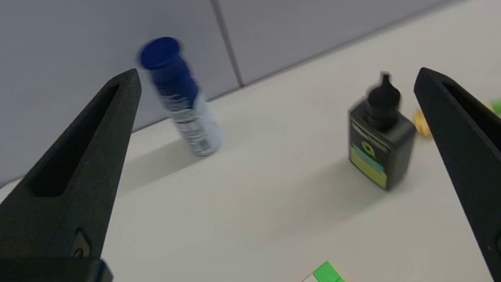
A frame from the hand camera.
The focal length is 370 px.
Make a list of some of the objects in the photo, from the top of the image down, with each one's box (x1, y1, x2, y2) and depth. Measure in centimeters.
1. blue and white bottle: [139, 37, 222, 156], 40.9 cm
2. black bottle: [349, 72, 416, 190], 36.4 cm

